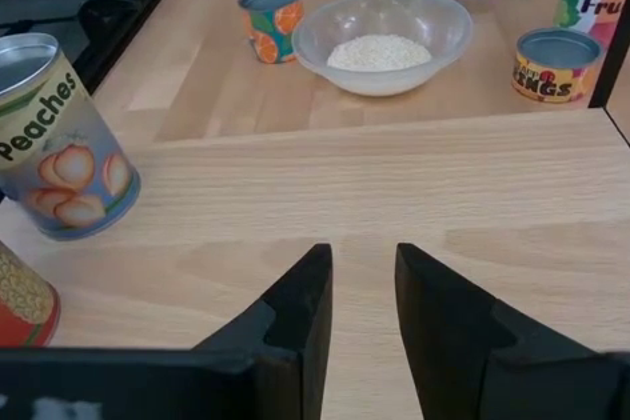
the tall can seen at <4, 95> horizontal offset from tool tip: 15 centimetres to the left
the low yellow can seen at <559, 52> left-right relation to gripper: right
approach-axis distance from the jaw tips to the low yellow can seen at <559, 52>: 27 centimetres
the tall can seen at <4, 95> distance from viewpoint: 19 centimetres
